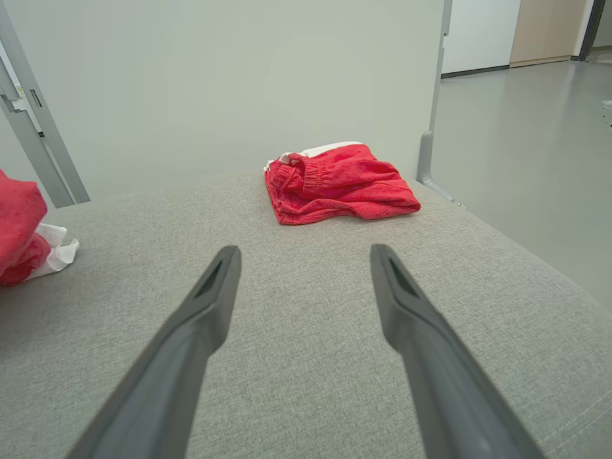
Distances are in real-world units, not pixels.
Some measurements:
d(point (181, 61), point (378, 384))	0.73 m
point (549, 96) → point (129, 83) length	3.45 m
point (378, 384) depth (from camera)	0.21 m
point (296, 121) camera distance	0.84 m
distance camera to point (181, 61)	0.68 m
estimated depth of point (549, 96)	2.86 m
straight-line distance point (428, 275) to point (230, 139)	0.65 m
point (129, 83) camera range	0.66 m
